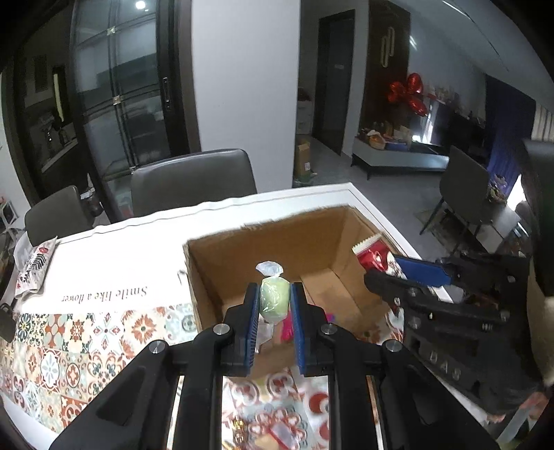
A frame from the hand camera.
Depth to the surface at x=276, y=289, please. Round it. 12 cm
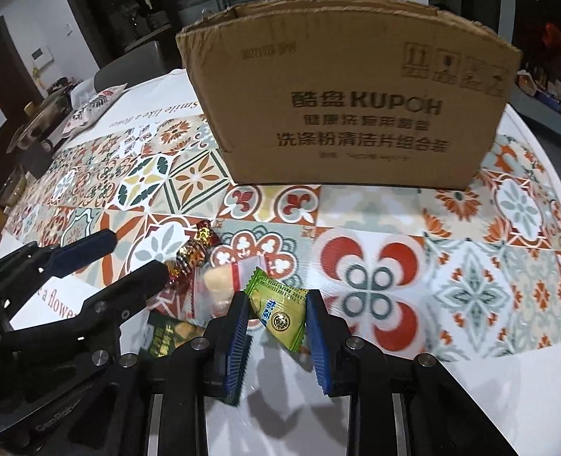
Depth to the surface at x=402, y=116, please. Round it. 14 cm
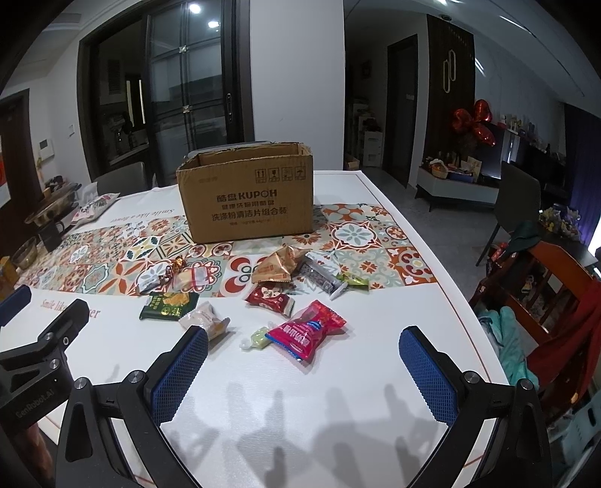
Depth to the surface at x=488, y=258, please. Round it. 52 cm
